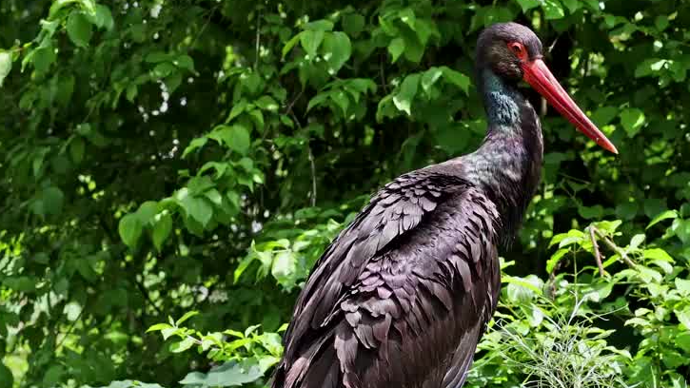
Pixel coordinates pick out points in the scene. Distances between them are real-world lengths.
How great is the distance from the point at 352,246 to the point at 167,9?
3.07m

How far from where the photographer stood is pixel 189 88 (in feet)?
35.8

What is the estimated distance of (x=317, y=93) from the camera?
10.2 m

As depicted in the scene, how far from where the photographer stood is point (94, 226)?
35.7ft

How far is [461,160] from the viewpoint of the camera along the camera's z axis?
835 cm

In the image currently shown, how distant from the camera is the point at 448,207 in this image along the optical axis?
771 cm

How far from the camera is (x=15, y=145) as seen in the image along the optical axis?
35.6 feet

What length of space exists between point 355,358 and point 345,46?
1.80m

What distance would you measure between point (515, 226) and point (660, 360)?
2.67 ft

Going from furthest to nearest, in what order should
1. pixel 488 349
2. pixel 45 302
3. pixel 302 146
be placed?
pixel 45 302
pixel 302 146
pixel 488 349

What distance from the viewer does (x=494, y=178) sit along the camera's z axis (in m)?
8.26

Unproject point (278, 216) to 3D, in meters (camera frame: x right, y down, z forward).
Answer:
(-0.24, 0.08, 9.86)

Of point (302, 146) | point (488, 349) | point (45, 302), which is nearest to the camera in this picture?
point (488, 349)

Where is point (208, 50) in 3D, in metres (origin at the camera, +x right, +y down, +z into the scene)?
(-0.53, -0.55, 10.48)

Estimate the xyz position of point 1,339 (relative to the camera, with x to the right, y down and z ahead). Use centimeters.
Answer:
(-126, 53, 1000)

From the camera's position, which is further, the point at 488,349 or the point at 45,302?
the point at 45,302

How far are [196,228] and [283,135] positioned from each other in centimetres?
94

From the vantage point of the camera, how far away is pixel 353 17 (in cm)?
923

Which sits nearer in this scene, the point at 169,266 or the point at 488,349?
the point at 488,349

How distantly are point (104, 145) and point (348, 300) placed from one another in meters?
3.25

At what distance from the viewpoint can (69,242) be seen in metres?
10.4

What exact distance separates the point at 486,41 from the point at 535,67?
181 mm
